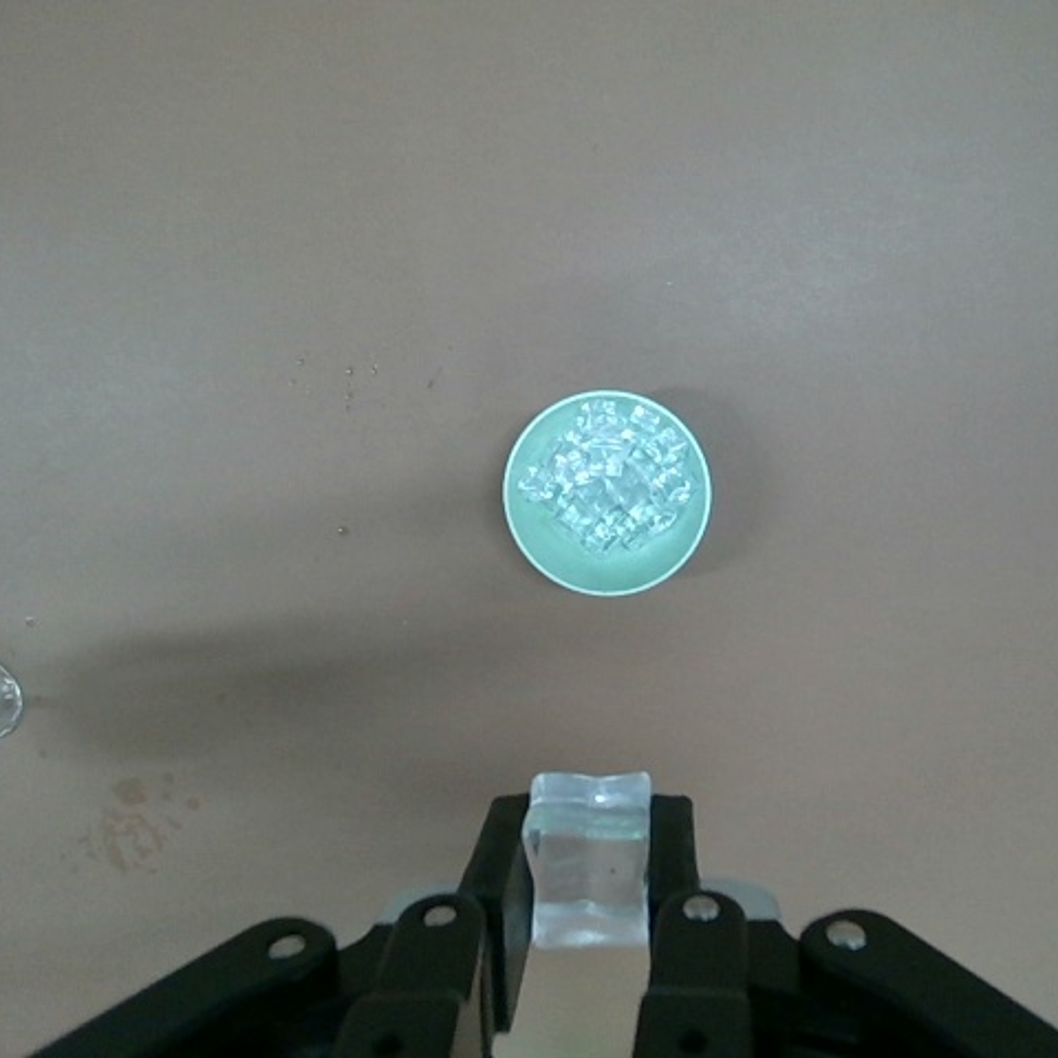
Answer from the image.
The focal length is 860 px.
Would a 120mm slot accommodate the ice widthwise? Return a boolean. true
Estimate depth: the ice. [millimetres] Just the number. 572
